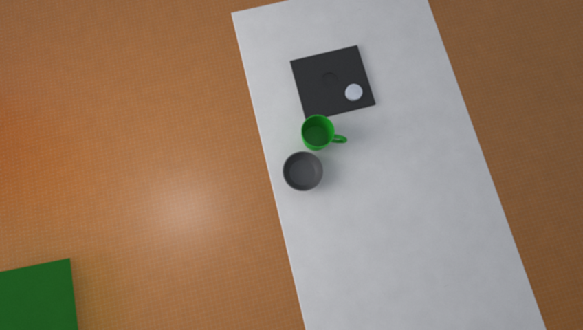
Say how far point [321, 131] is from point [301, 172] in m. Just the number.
0.118
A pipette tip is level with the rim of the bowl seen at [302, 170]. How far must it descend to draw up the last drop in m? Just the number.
0.027
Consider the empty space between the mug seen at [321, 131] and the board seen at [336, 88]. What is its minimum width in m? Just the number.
0.015
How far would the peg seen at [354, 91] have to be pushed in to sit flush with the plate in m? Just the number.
0.011
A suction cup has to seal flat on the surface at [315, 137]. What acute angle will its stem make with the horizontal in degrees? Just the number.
90
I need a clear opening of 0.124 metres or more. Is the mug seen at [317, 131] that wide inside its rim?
no
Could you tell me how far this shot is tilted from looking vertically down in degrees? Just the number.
9
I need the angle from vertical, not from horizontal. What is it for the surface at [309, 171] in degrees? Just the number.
90
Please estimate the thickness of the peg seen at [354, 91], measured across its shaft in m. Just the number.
0.042
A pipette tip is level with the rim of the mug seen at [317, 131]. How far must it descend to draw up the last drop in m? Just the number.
0.065
